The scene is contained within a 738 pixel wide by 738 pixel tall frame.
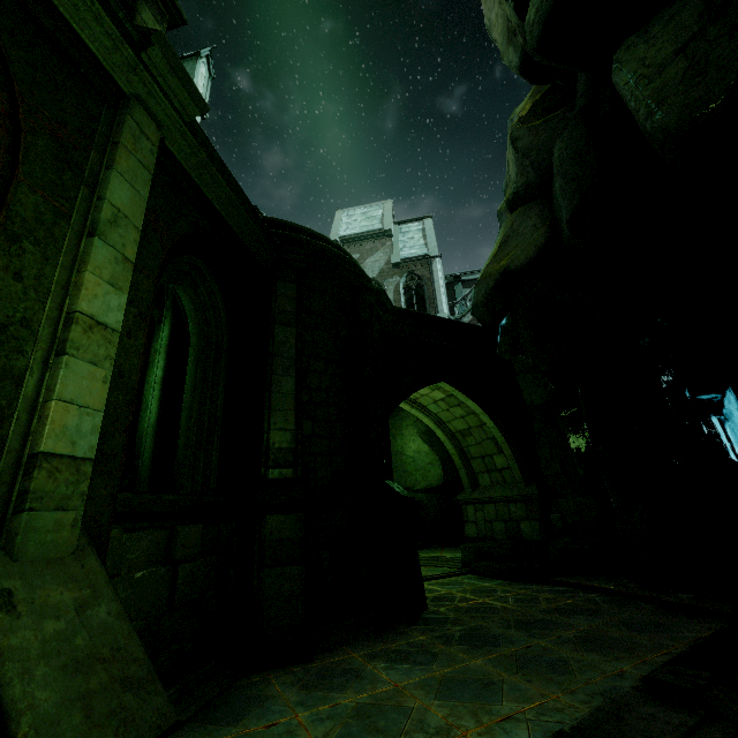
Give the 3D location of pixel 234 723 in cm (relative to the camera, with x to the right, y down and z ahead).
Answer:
(-136, 358, 372)

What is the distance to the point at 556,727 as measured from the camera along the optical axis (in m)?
3.36

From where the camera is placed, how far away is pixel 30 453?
2.84 meters

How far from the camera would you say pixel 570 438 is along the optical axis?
36.8 ft

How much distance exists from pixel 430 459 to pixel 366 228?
23056 mm

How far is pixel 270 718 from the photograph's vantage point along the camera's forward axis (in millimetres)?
3770

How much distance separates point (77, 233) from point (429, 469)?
46.8 feet

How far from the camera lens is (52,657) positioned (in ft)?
7.58

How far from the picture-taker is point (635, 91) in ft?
19.2

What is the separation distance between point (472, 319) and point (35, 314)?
27.2 metres

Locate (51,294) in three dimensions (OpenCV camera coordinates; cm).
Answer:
(-279, -65, 325)

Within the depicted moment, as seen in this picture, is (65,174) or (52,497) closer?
(52,497)

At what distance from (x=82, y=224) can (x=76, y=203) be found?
0.21 metres

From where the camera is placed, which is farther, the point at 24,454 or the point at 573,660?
the point at 573,660

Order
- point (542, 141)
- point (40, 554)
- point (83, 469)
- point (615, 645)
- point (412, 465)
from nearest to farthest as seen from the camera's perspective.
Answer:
point (40, 554) < point (83, 469) < point (615, 645) < point (542, 141) < point (412, 465)

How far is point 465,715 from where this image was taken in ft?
11.9

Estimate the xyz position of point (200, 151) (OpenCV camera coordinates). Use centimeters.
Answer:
(-239, -307, 521)

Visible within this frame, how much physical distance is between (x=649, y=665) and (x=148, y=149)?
867 cm

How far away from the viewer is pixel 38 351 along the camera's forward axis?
3088mm

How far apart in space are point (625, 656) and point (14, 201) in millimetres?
8210

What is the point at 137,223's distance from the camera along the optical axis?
13.5ft

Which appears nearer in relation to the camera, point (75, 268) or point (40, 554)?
point (40, 554)

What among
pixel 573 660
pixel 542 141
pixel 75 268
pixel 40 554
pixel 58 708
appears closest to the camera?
pixel 58 708
